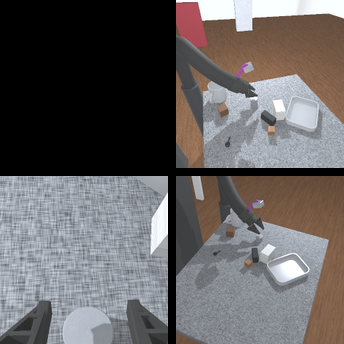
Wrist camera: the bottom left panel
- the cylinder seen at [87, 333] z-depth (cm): 15
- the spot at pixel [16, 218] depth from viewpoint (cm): 22
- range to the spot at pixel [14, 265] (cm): 20
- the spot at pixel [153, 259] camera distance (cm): 21
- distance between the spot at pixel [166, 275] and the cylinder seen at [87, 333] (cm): 10
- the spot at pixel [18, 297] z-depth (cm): 19
